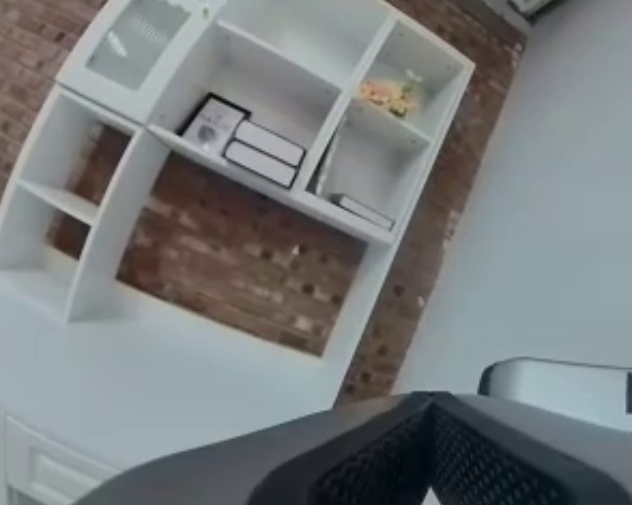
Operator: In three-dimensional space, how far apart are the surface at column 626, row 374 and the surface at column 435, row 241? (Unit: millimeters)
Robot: 1136 millimeters or so.
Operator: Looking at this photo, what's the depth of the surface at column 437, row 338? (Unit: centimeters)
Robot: Depth: 105.2 centimeters.
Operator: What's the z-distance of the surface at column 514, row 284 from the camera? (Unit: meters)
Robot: Roughly 0.795 meters.
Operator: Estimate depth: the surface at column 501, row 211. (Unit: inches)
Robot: The depth is 37.6 inches.
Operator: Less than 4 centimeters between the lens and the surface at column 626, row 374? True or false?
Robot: False.
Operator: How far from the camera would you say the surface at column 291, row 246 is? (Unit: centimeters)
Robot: Roughly 112.2 centimeters from the viewpoint.
